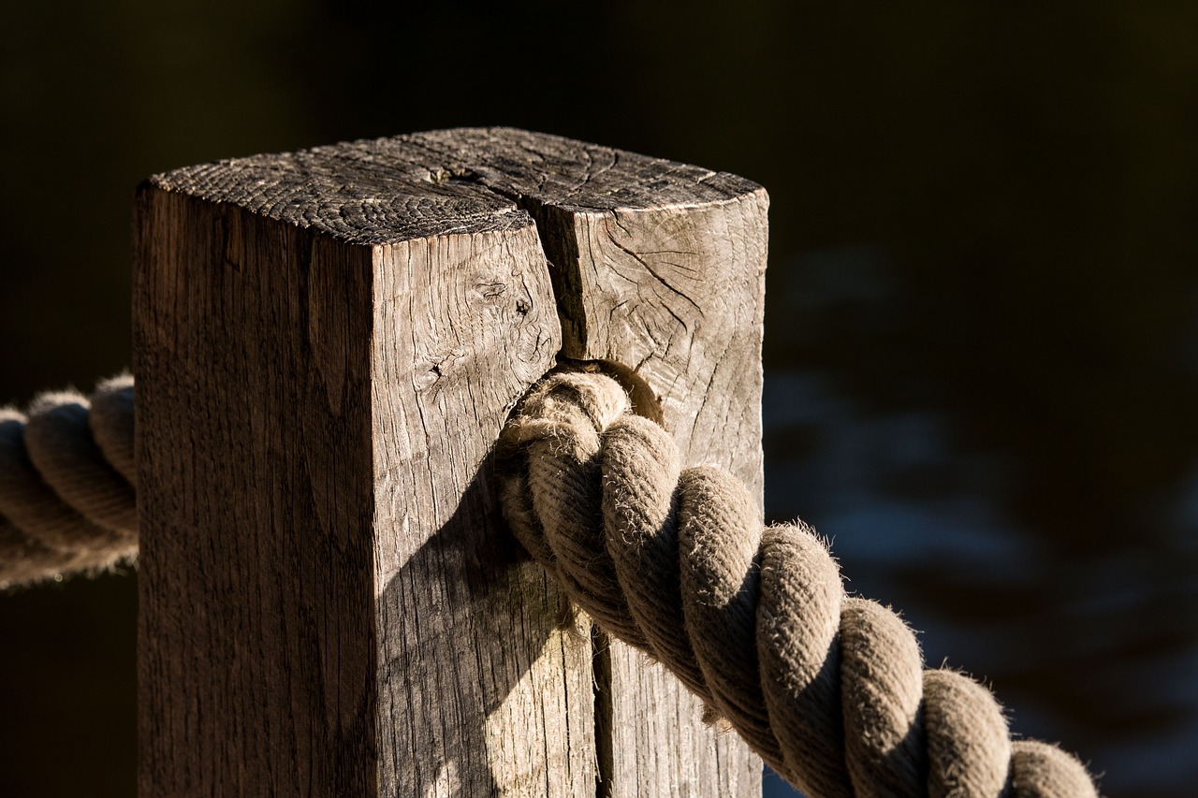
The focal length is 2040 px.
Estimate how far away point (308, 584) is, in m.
0.523
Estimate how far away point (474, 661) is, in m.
0.520
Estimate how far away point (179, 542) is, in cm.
57.0
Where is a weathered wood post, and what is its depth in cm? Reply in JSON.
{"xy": [388, 460], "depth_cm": 50.2}
